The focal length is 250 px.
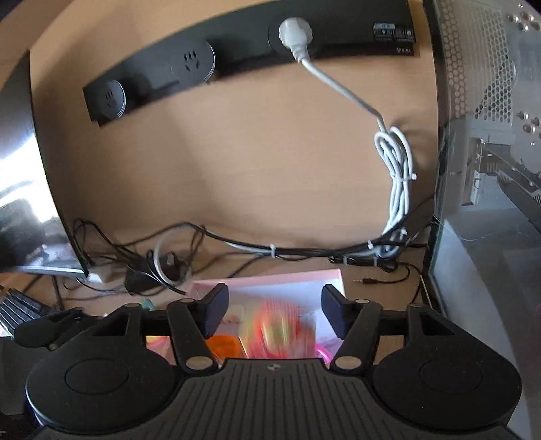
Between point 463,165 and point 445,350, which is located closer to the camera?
point 445,350

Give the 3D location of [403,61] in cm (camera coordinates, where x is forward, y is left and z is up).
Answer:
(21.7, -15.1, 19.8)

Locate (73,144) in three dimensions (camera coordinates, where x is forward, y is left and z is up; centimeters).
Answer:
(35.4, 38.9, 17.0)

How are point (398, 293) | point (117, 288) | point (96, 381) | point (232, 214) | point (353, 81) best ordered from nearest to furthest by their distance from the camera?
point (96, 381) < point (353, 81) < point (398, 293) < point (232, 214) < point (117, 288)

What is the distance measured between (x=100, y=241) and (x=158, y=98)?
367 millimetres

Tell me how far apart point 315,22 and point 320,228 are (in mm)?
278

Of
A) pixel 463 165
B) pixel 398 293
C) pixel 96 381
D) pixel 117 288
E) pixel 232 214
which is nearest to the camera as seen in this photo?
pixel 96 381

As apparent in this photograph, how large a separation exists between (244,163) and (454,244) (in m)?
0.277

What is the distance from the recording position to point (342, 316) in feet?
0.317

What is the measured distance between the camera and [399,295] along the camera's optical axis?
1.001 ft

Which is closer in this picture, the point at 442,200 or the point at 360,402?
the point at 360,402

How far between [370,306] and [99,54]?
47.1 cm

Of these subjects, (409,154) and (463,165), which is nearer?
(463,165)

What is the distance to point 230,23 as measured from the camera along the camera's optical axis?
0.213 m

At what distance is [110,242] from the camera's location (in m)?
0.474

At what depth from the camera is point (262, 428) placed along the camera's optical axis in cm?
3.8

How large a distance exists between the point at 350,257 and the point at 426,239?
120mm

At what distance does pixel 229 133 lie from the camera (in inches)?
12.29

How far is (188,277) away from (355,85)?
387 mm

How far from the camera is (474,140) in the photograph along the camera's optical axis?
187 mm

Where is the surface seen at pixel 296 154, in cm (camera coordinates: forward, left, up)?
(31.4, -2.7, 10.0)

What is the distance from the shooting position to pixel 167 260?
0.429 meters

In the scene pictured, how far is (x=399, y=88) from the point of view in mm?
239
